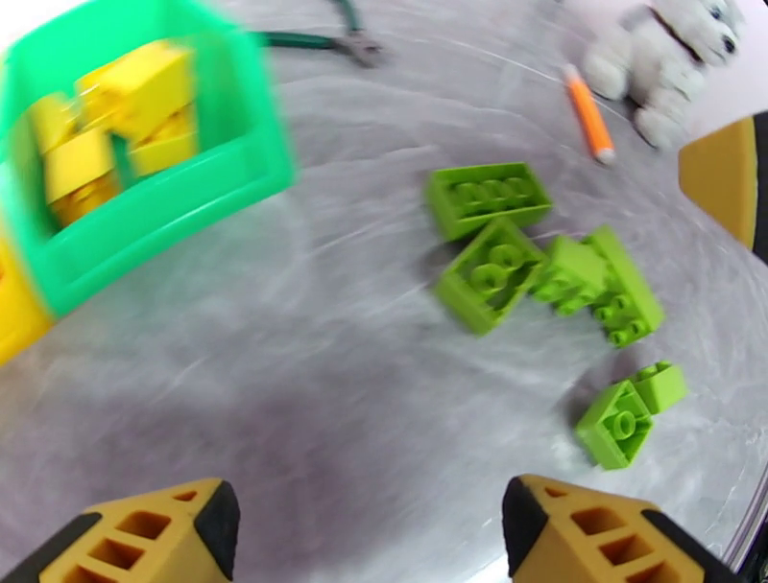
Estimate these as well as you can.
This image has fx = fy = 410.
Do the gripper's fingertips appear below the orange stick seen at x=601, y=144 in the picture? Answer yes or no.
Yes

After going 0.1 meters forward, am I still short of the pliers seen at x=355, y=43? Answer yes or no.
Yes

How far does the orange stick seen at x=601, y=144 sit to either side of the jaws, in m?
Right by 0.177 meters

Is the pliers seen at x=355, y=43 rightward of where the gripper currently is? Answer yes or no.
No

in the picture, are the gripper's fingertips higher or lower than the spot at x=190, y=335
Lower

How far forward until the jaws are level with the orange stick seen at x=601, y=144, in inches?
8.9 inches

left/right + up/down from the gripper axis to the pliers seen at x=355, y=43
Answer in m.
Left by 0.014 meters and up by 0.136 meters

